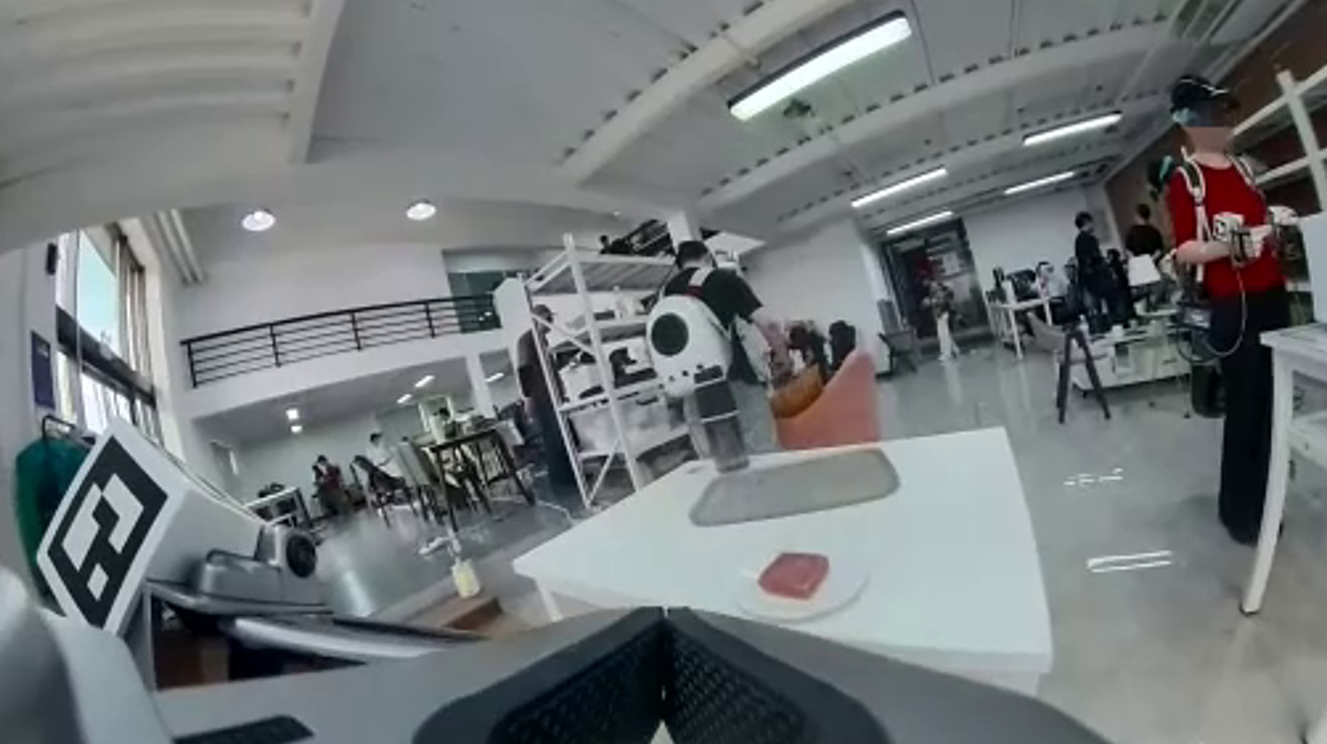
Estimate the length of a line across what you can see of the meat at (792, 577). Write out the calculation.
Actual size ≈ 7.4 cm
Edge pixels: (758, 577), (825, 577)
Apparent size = 825 - 758 = 67 px
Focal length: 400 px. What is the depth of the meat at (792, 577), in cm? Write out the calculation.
Depth = focal length × actual size / apparent size = 400 × 7.4 / 67 = 44.2 cm
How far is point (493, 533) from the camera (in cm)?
282.2
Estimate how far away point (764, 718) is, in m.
0.07
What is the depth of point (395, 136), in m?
1.93
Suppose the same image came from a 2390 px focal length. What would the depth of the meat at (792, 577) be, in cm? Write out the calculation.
Depth = focal length × actual size / apparent size = 2390 × 7.4 / 67 = 264.0 cm
